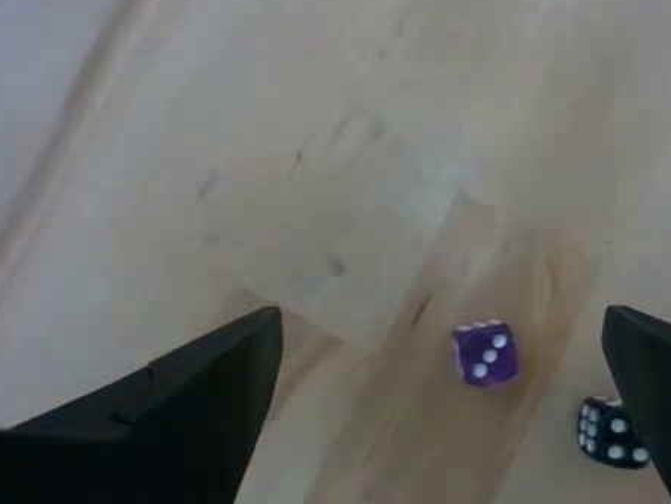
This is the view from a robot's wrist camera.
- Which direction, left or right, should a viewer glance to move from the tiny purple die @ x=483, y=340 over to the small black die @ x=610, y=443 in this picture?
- right
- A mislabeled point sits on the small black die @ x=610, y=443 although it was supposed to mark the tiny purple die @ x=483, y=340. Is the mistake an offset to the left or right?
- right
